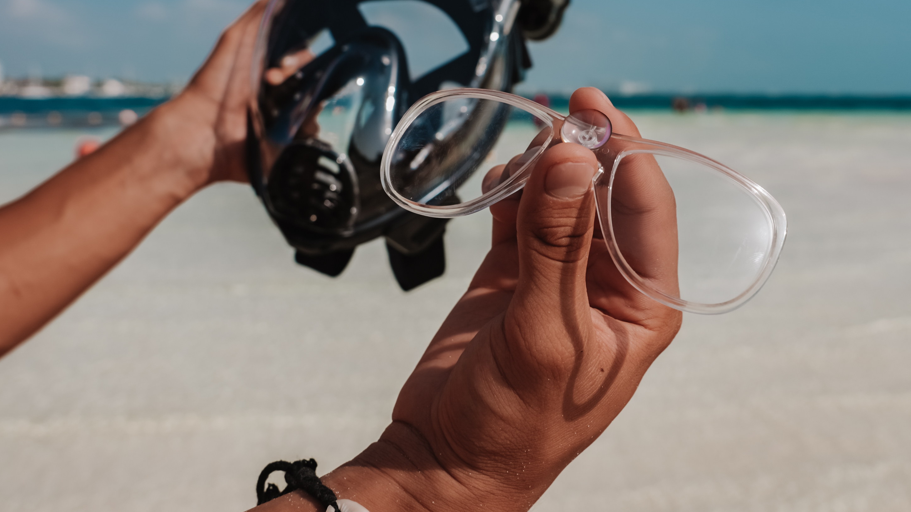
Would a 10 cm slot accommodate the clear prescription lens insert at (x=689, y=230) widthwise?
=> yes
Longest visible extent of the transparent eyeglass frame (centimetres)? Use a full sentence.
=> Based on the photo, the length of the transparent eyeglass frame is estimated at 12.7 cm.
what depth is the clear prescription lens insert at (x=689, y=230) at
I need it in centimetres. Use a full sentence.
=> As far as I can tell, the clear prescription lens insert at (x=689, y=230) is 27.7 cm from the camera.
